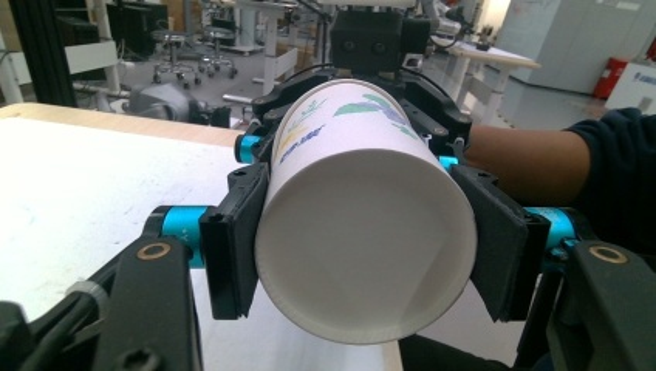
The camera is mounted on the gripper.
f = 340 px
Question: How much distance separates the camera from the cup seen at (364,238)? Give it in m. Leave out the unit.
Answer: 0.08

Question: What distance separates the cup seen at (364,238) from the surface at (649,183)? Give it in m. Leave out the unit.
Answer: 0.33

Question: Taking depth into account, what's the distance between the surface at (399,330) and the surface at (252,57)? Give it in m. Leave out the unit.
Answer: 4.86

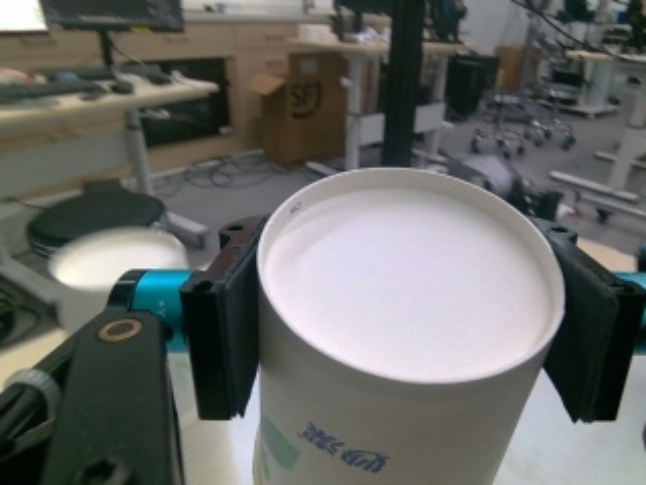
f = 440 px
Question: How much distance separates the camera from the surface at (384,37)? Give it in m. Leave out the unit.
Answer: 2.37

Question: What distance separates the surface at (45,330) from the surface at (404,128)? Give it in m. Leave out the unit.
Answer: 1.30

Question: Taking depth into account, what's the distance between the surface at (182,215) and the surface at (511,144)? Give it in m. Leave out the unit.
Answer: 2.44

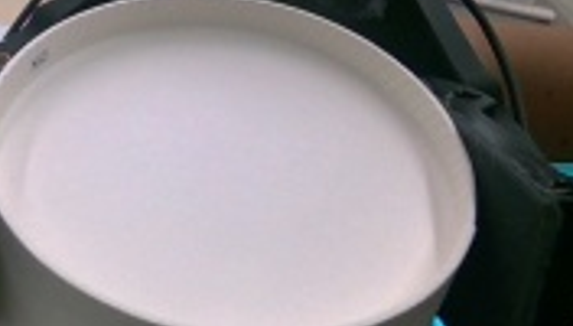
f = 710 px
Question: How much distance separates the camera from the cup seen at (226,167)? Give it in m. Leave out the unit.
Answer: 0.08

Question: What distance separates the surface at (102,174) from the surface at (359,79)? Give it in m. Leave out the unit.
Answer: 0.04

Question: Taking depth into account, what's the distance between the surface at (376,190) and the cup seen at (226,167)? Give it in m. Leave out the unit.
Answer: 0.02

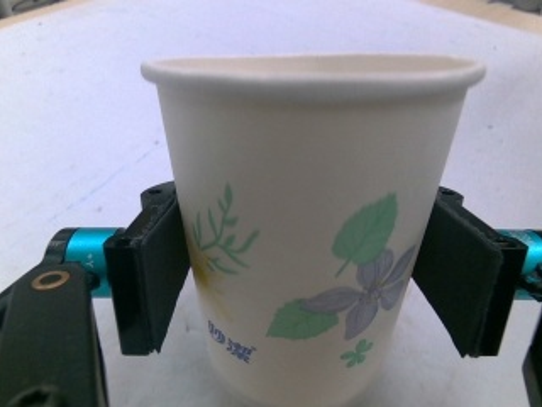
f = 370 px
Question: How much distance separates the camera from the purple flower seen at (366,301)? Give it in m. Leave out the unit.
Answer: 0.08

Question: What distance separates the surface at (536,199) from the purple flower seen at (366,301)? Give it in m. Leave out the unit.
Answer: 0.15

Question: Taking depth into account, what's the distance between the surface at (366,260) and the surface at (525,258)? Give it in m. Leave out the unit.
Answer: 0.03

